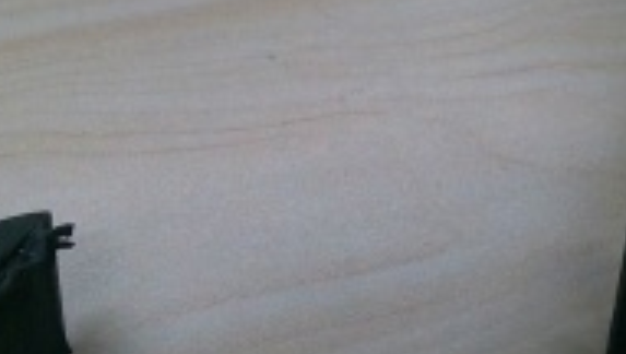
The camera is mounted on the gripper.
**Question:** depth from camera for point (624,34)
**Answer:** 13.7 cm

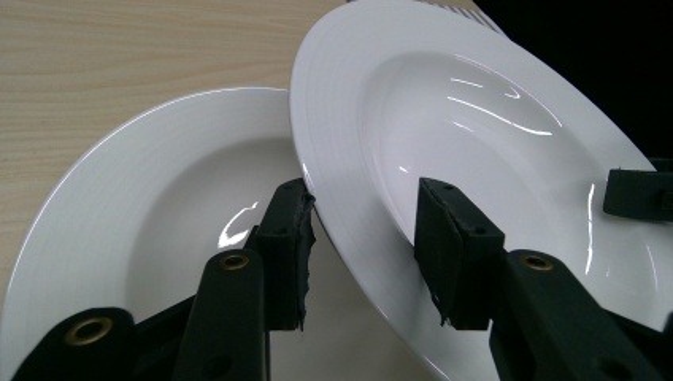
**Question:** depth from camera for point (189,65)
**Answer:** 24.2 cm

